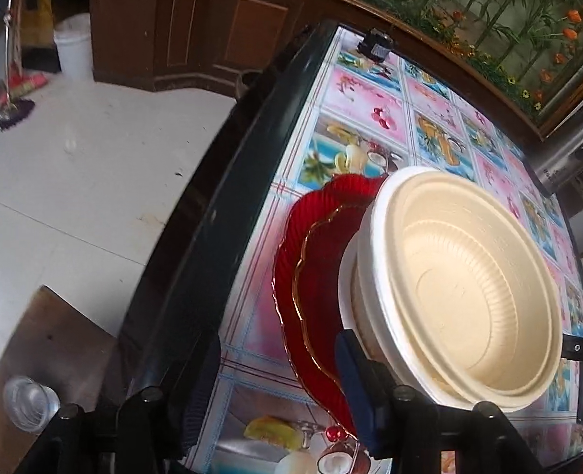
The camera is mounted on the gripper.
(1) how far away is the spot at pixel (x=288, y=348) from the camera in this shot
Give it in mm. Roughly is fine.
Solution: 144 mm
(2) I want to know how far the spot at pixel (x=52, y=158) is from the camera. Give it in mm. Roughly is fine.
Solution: 946 mm
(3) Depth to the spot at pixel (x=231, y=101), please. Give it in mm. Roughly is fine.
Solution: 1441 mm
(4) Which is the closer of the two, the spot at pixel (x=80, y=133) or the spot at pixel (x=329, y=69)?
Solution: The spot at pixel (x=329, y=69)
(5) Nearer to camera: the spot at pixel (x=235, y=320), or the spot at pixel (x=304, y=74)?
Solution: The spot at pixel (x=235, y=320)
